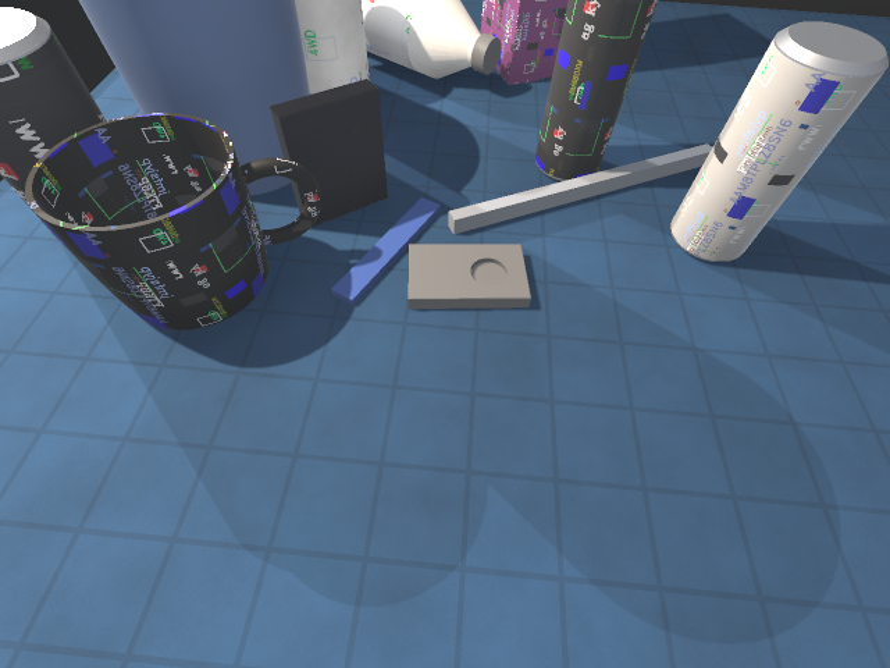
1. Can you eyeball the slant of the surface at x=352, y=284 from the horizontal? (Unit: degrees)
1
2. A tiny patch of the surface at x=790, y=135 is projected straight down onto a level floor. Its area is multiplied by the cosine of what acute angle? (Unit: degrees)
90
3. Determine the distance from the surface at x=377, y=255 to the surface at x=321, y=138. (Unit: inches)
3.1
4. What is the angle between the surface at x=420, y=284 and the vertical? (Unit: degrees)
90
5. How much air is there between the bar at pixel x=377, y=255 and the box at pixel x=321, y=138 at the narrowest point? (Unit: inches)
1.0
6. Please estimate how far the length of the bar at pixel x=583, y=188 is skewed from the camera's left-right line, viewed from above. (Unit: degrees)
23
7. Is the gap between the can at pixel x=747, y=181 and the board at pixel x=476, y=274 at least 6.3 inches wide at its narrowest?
No
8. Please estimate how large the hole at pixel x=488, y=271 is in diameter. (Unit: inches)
0.9
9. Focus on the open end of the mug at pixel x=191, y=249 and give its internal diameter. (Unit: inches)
3.6
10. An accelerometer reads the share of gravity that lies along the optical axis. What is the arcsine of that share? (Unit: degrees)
55
